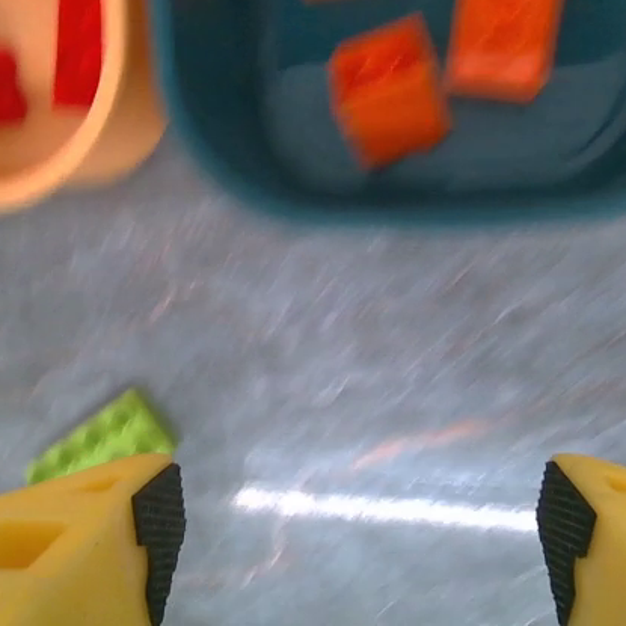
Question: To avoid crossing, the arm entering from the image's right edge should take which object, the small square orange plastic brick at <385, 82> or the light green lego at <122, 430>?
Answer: The small square orange plastic brick

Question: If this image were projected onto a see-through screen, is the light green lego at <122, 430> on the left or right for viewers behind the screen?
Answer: Right

